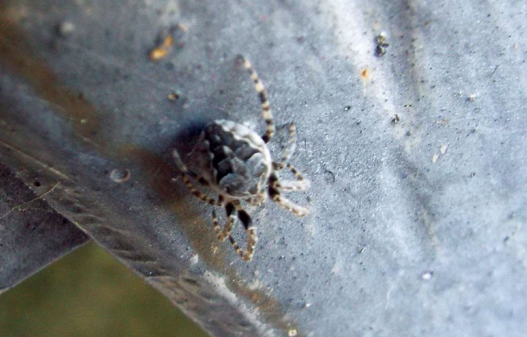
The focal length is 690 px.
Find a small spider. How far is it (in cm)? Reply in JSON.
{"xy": [242, 169], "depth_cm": 6.4}
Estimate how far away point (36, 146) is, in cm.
5.9
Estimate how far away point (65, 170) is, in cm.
6.1
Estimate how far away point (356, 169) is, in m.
0.07
